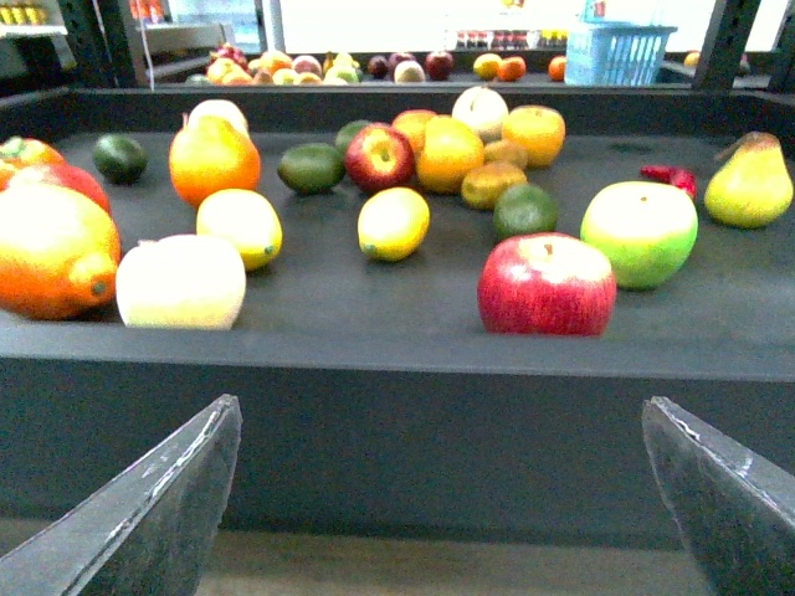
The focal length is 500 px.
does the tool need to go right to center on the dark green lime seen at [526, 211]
yes

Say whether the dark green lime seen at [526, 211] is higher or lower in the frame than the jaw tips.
higher

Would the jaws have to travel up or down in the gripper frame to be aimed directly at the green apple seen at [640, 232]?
down

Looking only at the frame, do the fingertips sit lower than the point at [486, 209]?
yes

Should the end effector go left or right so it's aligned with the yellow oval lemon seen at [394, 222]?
left

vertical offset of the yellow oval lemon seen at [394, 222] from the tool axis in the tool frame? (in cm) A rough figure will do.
down: 8

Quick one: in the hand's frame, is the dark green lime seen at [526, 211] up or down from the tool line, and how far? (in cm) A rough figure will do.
down: 8

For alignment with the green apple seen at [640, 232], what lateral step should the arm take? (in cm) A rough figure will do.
right: 17

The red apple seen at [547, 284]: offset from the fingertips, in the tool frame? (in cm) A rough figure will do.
right: 7; down: 6; forward: 17

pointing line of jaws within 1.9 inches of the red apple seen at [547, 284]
no

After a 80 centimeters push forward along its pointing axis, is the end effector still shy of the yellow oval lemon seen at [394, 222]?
no

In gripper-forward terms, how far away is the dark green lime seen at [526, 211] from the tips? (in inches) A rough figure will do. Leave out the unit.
14

